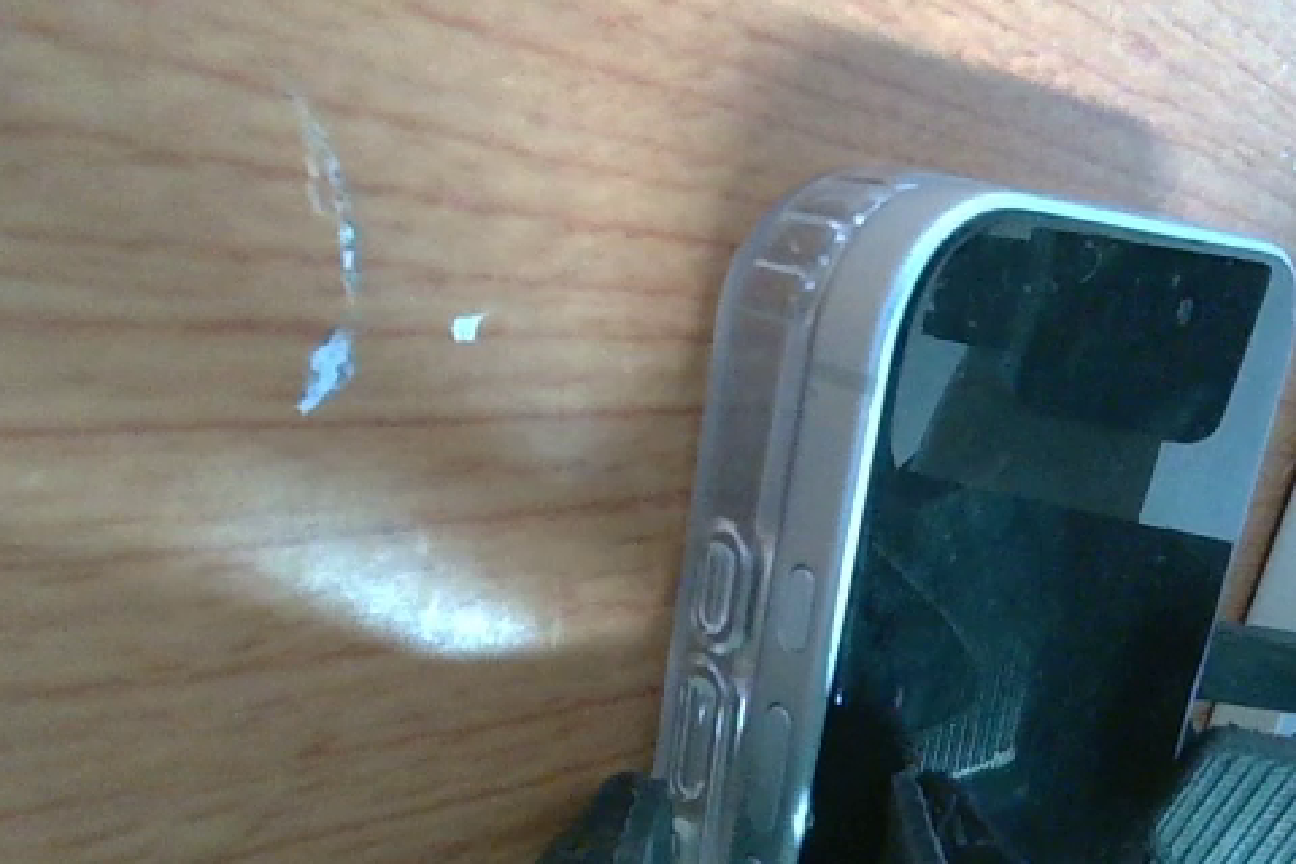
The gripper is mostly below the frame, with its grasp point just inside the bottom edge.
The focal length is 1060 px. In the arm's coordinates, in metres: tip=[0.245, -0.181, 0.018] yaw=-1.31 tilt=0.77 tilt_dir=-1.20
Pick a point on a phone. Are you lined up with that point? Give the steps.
Phone: at (992, 406)
Spot straight below the gripper: (778, 838)
Error right in the image ≈ 0.018 m
Error up in the image ≈ 0.039 m
Image right, in the arm's axes = (cos(yaw), sin(yaw)) = (cos(-1.31), sin(-1.31)) = (0.258, -0.966)
Image up, in the arm's axes = (-sin(yaw), cos(yaw)) = (0.966, 0.258)
Move = error right · image right + error up · image up = 0.018 · (0.258, -0.966) + 0.039 · (0.966, 0.258) = (0.042, -0.007) m
Goal = tip + move = (0.245, -0.181) + (0.042, -0.007) = (0.287, -0.188) m
Length of the move = √(0.042² + (-0.007)²) = 0.043 m
Lined up (within 0.02 m)? 0.043 ≥ 0.02, so no
